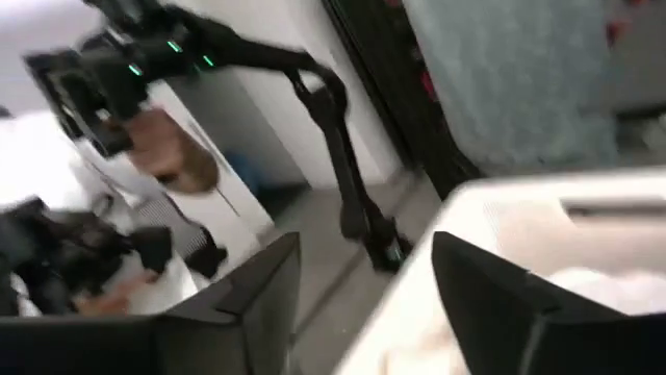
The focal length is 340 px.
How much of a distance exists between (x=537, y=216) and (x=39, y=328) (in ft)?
1.36

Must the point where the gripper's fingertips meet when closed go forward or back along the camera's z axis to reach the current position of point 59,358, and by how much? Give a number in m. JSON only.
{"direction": "back", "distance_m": 0.075}

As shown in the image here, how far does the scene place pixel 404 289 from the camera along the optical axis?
349 millimetres

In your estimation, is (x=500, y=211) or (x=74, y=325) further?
(x=500, y=211)

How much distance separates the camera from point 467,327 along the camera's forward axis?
8.2 centimetres

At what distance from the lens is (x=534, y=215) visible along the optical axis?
0.37 metres

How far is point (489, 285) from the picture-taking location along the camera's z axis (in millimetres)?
73

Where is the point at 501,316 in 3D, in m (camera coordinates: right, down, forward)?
(0.034, 0.026, 0.069)

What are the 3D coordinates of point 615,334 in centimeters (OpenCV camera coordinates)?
(3.7, 2.0, 4.5)

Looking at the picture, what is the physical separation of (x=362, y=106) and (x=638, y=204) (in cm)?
291.5

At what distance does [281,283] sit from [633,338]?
6.2cm

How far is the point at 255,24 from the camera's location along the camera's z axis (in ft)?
9.66

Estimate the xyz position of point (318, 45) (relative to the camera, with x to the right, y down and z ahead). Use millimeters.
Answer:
(-161, -1261, 2949)

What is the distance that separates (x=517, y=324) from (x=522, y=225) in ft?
1.19

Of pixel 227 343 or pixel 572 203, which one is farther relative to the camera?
pixel 572 203

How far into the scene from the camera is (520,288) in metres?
0.07

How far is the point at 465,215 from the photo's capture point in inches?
16.05

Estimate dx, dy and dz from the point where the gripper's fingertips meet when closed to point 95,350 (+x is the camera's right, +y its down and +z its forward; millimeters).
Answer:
(-35, -2, -75)

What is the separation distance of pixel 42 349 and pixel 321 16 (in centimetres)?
322.0

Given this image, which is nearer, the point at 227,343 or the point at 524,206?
the point at 227,343

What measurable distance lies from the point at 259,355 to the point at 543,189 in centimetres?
36.8

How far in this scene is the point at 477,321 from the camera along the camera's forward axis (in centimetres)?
7.8

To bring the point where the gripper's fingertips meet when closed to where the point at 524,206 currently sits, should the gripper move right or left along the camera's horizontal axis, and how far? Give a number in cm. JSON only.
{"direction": "right", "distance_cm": 19.7}

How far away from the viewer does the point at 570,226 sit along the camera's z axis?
1.133ft

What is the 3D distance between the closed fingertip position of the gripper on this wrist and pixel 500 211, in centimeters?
33.6
